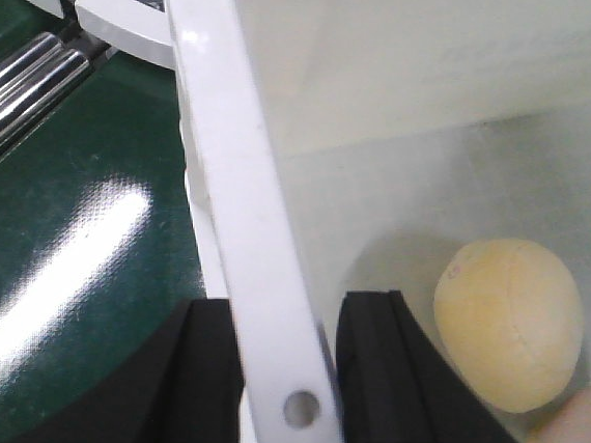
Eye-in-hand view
camera range gap the surface at [579, 161] over the surface at [533, 287] - 13.0 cm
the surface at [231, 71] range from camera - 10.6 cm
the surface at [69, 80] vs the surface at [489, 387] depth delta - 20.4 cm
3D distance between the surface at [231, 71] and the surface at [533, 287] - 19.5 cm
